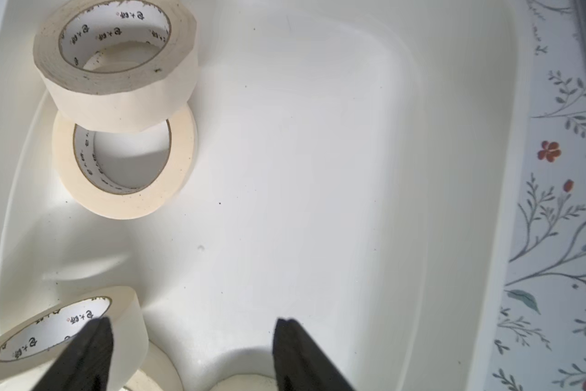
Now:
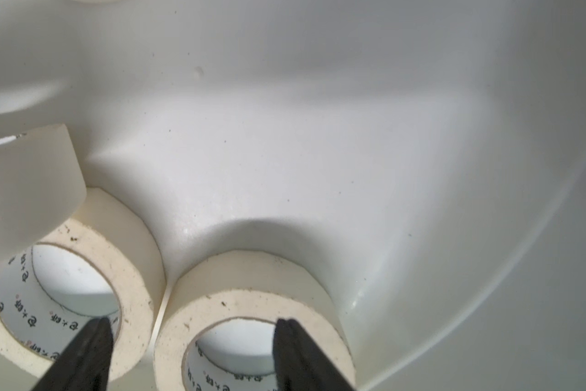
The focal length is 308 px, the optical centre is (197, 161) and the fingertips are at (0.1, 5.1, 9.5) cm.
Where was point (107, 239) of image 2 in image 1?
[147, 374]
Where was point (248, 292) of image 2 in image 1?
out of view
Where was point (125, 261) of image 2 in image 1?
[159, 390]
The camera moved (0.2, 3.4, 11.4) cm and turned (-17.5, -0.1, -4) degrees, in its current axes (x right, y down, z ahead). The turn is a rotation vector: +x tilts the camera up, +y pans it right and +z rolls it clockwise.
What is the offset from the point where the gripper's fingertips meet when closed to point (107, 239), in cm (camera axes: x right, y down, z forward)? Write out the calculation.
Match in image 1: (147, 374)
Lens distortion: small
Without the rotation = (147, 374) rotated by (17.5, 0.1, 4) degrees = (145, 253)
Parallax in x = 145 - 107 = 38 px
Pixels from centre = 145 - 197 = -52 px
Depth = (focal length * move right - pixels from centre * move ahead) / parallax = (308 * 0.2 - (-52) * 11.4) / 38 = (61.6 - (-592.8)) / 38 = 654.4 / 38 = 17.2 cm
Right of the camera: about -5.0 cm
Down from the camera: about 4.1 cm
From the fingertips = (right, down, depth) - fingertips = (-5.0, 4.1, 17.2) - (0.1, 5.1, 9.5) = (-5.1, -1.0, 7.7) cm
Is that point where the fingertips would close? no
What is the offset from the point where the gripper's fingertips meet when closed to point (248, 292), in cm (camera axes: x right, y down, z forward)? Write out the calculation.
Match in image 1: out of view, so can't triangulate
Depth by eye: about 16.9 cm
Right of the camera: about 2.8 cm
Down from the camera: about 6.7 cm
From the fingertips = (right, down, depth) - fingertips = (2.8, 6.7, 16.9) - (0.1, 5.1, 9.5) = (2.7, 1.6, 7.4) cm
Is that point where the fingertips would close? no
